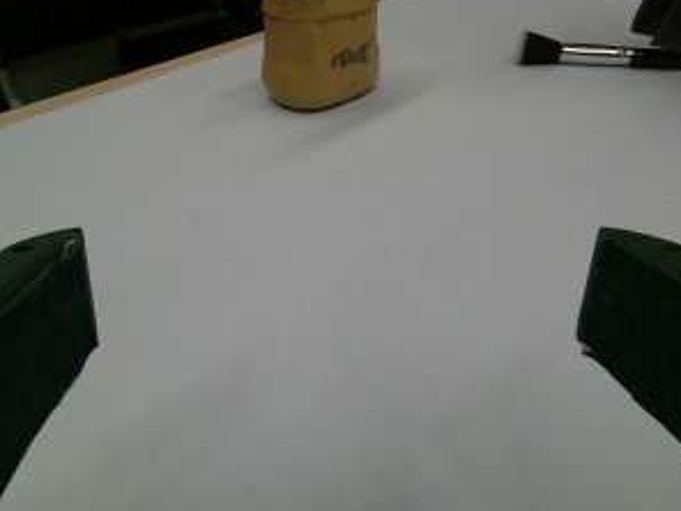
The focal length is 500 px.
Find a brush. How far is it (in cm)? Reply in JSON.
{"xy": [633, 54], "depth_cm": 35.2}
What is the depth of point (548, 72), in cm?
36.6
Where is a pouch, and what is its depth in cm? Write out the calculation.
Pixel: (320, 37)
Opposite edges: (265, 40), (376, 40)
Apparent size = 376 - 265 = 111 px
Physical size ≈ 7.4 cm
Distance from the camera = focal length * physical size / apparent size = 500 * 7.4 / 111 = 33.3 cm
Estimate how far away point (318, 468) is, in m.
0.14
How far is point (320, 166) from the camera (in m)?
0.28
